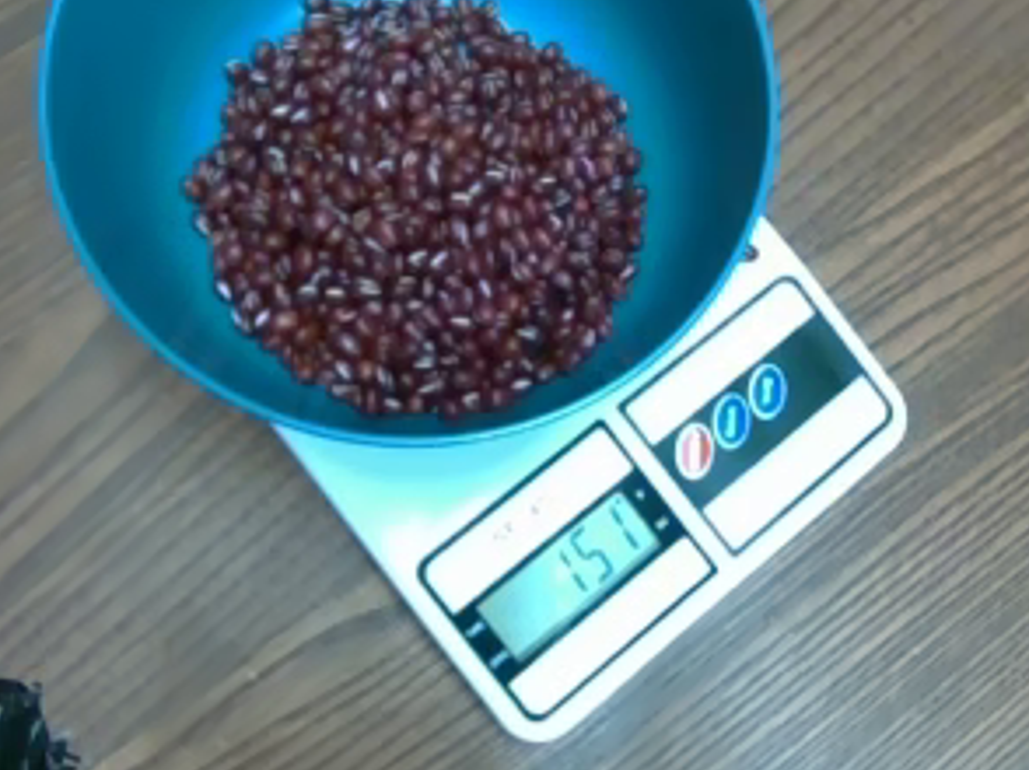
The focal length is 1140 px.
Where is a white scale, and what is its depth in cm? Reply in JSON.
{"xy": [572, 533], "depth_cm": 32.3}
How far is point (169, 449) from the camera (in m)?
0.333
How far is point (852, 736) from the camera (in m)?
0.337
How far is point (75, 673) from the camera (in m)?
0.316
